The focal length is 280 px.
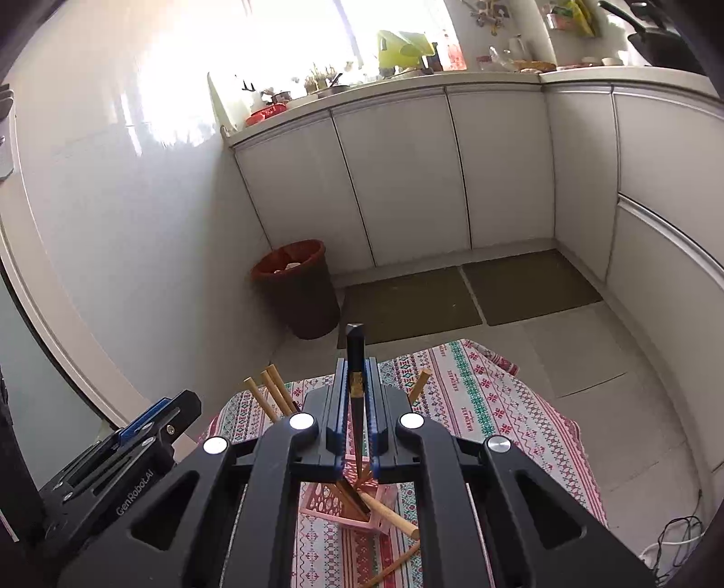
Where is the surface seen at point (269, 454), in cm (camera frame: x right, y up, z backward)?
(-2.2, -4.0, -6.1)

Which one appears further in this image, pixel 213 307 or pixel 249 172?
pixel 249 172

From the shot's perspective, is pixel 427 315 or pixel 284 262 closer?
pixel 427 315

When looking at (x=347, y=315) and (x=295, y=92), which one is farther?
(x=295, y=92)

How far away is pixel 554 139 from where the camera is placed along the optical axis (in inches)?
28.27

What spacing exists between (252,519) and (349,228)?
3.449 ft

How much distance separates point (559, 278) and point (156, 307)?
4.279ft

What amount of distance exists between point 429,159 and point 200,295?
84.8cm

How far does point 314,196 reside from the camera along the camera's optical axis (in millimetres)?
976

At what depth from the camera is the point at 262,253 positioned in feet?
3.41

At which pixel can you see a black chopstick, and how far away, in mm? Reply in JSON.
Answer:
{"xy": [355, 357], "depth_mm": 113}

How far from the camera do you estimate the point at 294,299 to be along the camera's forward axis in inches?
36.03

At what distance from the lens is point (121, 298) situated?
41.9 centimetres

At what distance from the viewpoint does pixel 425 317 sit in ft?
3.10

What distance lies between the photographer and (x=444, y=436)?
0.07 meters

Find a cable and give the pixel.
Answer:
(674, 543)

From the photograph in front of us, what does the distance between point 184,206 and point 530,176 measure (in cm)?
117.6

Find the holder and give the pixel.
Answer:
(340, 506)

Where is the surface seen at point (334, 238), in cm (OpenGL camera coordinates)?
(-8.8, 23.9, -107.4)

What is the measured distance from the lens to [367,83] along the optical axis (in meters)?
1.15
